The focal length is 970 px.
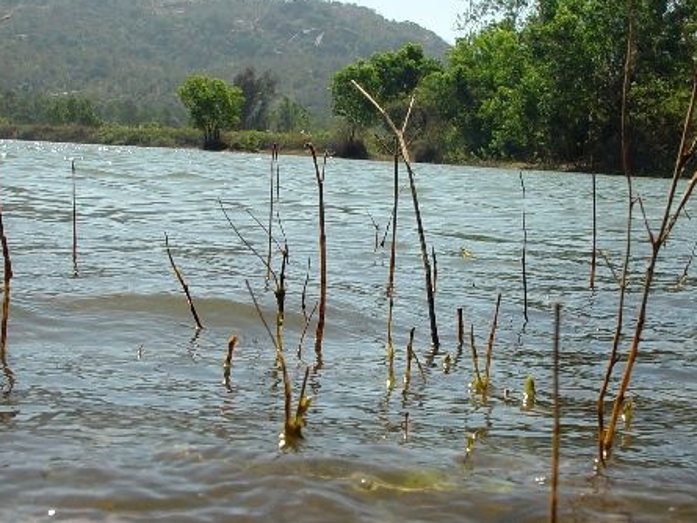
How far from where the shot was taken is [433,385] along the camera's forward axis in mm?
4566

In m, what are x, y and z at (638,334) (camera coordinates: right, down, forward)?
(0.98, 0.25, 3.23)

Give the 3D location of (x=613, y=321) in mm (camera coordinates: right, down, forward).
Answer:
(1849, 421, 6676)

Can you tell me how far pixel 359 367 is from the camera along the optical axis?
497 centimetres

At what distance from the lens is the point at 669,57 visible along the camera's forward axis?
185 ft

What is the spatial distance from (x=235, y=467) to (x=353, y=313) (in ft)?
11.2

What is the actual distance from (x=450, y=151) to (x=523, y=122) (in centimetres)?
1207

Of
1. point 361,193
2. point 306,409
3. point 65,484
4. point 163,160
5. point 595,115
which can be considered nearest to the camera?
point 65,484

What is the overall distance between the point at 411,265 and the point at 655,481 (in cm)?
617

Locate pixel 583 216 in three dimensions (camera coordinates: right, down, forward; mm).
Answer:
(4247, -807, 17272)

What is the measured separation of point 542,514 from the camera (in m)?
2.83

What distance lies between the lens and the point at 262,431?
360 cm

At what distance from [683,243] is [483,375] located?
8573mm

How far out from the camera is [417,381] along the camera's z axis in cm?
465

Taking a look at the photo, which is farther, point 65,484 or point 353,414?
point 353,414

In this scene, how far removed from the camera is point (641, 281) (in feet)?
27.0

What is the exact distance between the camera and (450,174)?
40.1 metres

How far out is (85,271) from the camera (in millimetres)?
7787

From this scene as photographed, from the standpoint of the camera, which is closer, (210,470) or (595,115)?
(210,470)

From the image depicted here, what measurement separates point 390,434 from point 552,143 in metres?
58.0

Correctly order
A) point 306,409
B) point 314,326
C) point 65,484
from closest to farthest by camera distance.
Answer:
point 65,484 → point 306,409 → point 314,326

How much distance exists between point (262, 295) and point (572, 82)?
54441 millimetres

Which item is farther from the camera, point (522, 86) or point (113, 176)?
point (522, 86)
